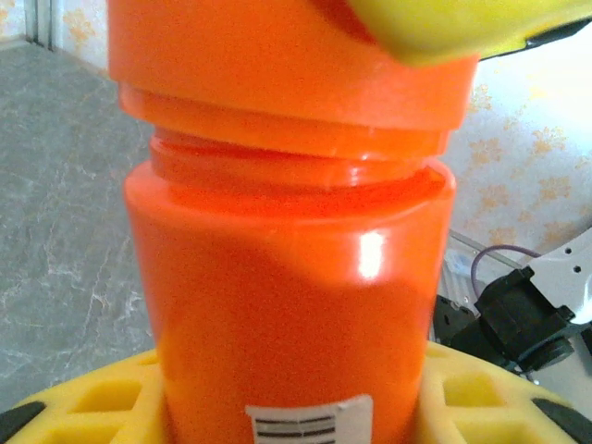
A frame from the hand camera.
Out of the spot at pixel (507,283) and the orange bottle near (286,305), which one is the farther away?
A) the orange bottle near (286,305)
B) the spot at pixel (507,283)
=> B
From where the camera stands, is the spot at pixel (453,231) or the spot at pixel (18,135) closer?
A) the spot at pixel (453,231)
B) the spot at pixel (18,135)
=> B
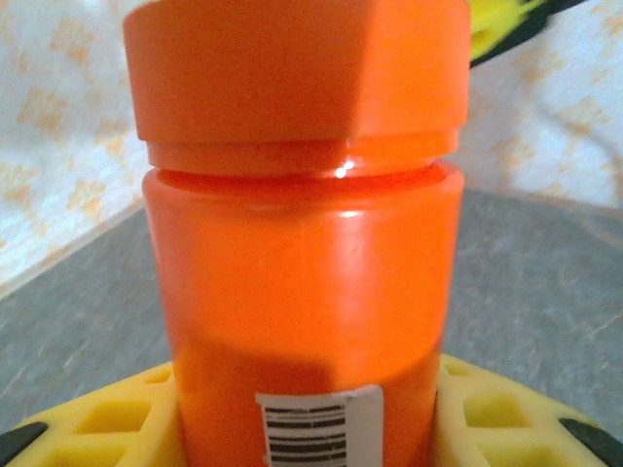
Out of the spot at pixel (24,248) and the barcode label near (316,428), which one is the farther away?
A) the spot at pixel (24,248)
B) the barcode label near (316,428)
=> A
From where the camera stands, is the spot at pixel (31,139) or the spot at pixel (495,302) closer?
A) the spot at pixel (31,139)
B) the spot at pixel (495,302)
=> B
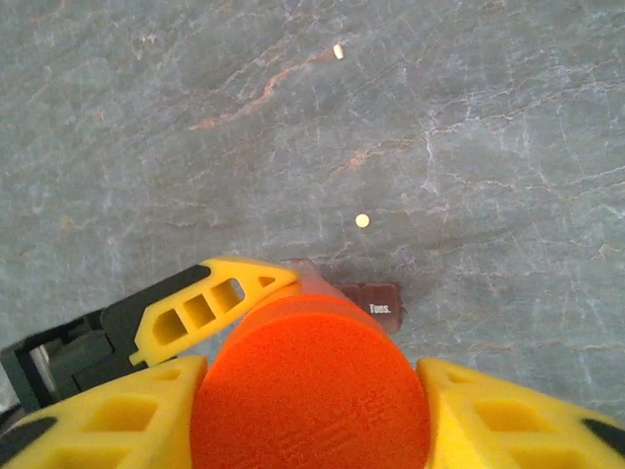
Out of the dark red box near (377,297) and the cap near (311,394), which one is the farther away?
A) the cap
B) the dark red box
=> B
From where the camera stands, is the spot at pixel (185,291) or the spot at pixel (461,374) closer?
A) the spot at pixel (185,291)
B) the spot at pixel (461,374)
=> B
